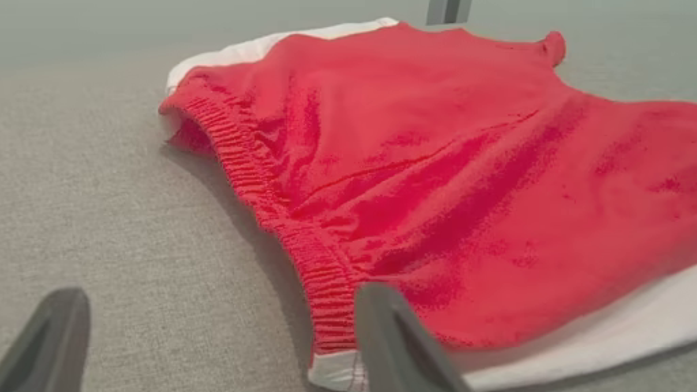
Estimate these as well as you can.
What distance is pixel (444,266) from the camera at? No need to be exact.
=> 252mm
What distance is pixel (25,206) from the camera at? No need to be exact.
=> 275mm
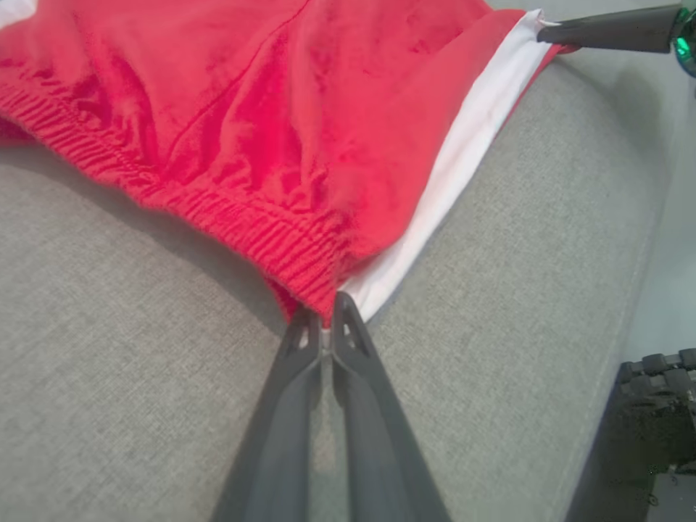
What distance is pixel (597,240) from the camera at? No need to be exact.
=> 186mm
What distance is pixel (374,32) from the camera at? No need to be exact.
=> 197mm
